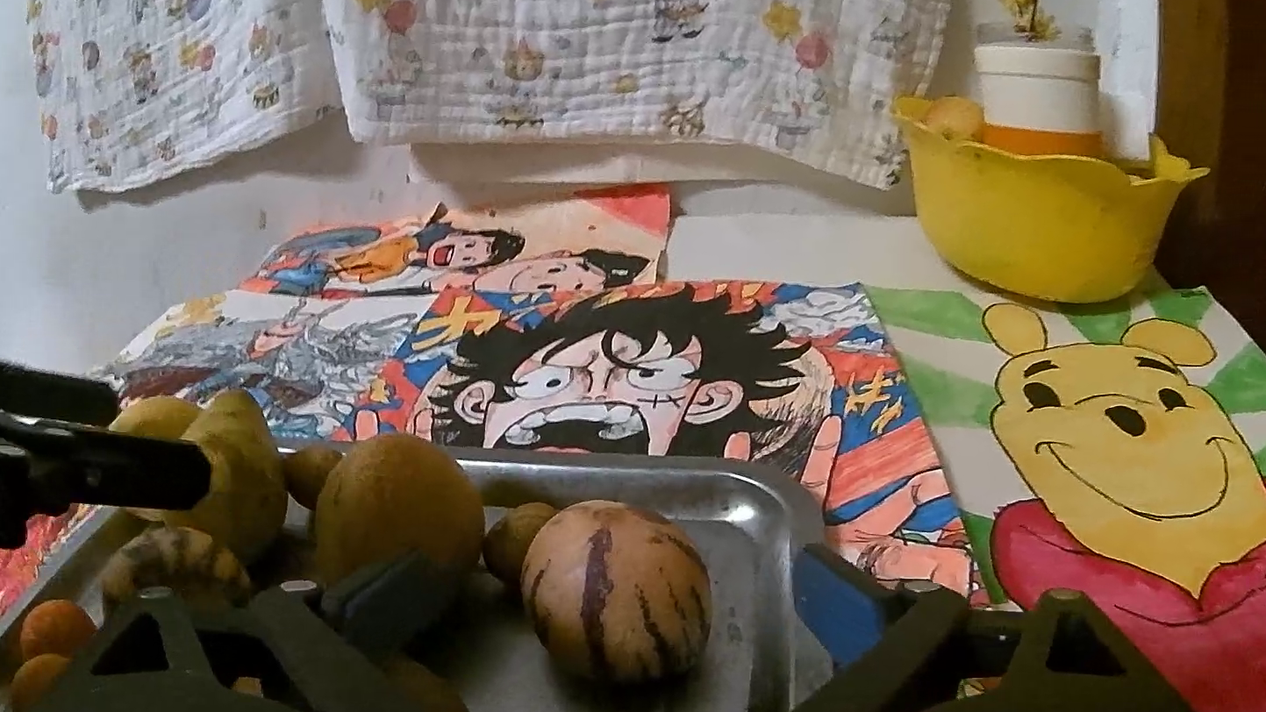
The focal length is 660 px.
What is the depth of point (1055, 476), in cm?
21.6
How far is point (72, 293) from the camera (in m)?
0.704
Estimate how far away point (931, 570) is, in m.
0.172
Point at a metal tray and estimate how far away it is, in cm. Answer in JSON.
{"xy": [747, 516], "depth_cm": 21.8}
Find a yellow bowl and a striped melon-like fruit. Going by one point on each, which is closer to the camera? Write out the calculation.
Yellow bowl: at (1049, 227), depth ~ 28.8 cm
Striped melon-like fruit: at (615, 584), depth ~ 15.3 cm
Compare the depths: 15.3 < 28.8
Answer: striped melon-like fruit
